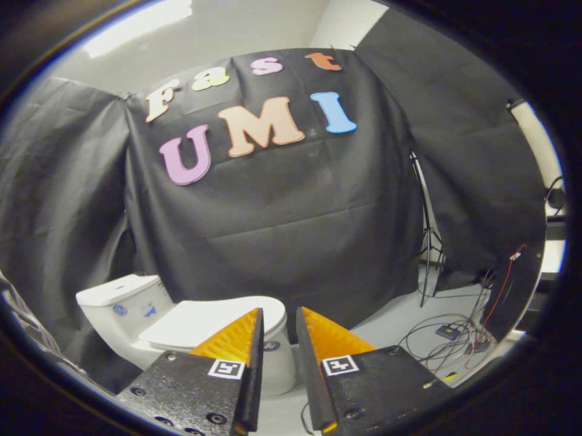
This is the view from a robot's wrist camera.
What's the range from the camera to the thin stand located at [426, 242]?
105.3 cm
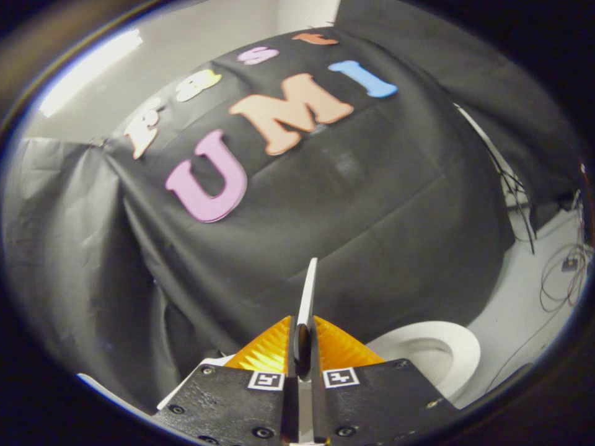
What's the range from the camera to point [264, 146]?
60.8 cm
